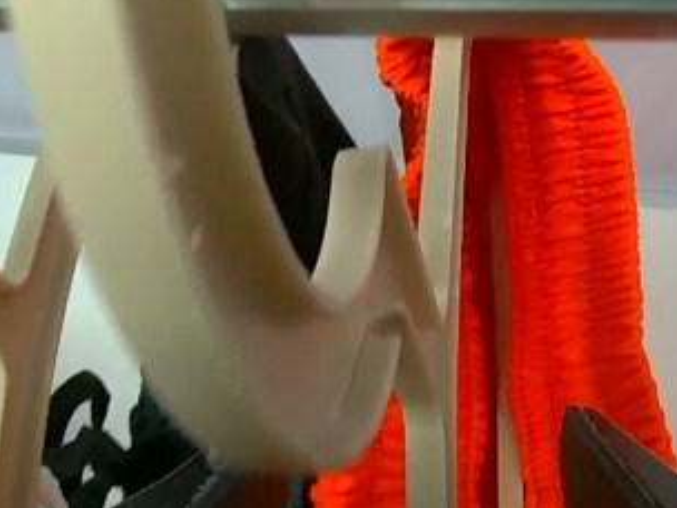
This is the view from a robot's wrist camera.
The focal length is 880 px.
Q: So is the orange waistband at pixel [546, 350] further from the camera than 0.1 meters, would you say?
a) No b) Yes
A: b
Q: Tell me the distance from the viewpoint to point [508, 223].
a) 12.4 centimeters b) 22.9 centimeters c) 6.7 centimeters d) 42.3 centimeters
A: b
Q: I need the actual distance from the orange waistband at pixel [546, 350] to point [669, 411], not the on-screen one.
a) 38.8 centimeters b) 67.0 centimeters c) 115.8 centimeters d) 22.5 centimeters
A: a
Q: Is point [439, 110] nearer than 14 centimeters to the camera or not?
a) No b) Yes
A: a
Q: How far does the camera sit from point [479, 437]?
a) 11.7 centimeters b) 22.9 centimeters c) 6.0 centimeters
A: b
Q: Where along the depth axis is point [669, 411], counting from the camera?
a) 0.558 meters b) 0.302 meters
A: a
